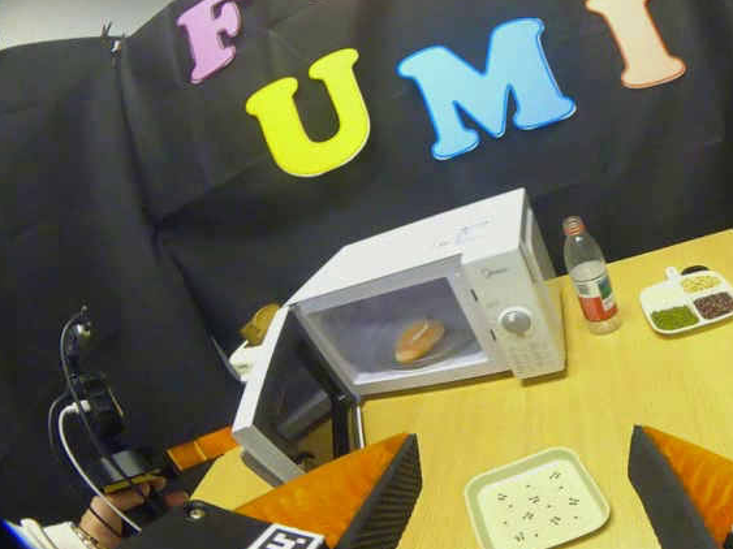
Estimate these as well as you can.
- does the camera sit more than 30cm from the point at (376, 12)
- yes
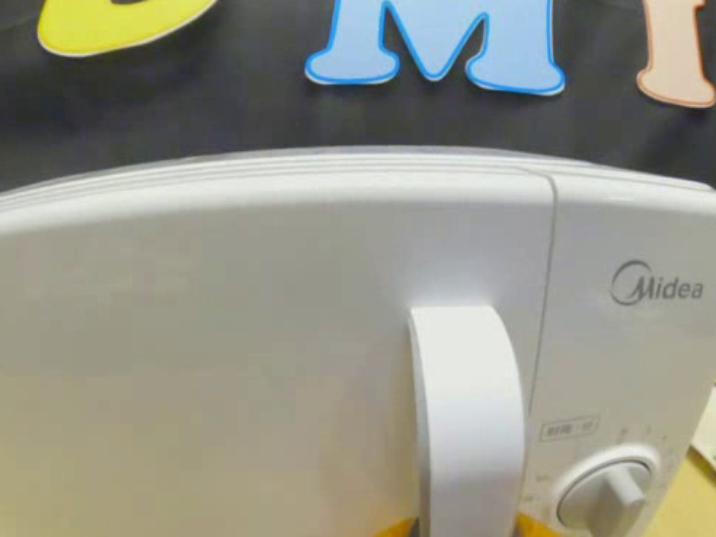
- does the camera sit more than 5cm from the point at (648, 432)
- yes
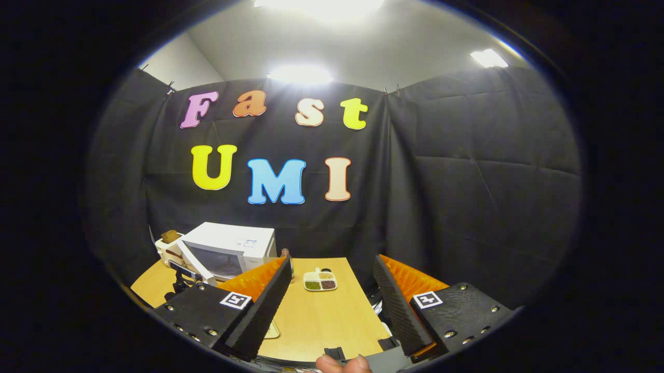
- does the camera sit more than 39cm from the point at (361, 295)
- yes
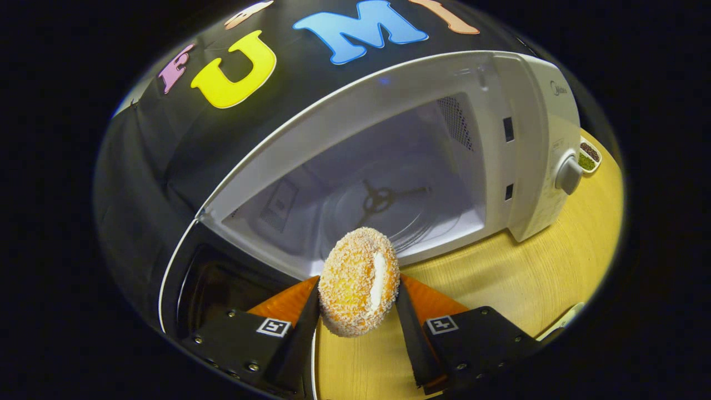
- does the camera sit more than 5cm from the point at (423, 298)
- yes
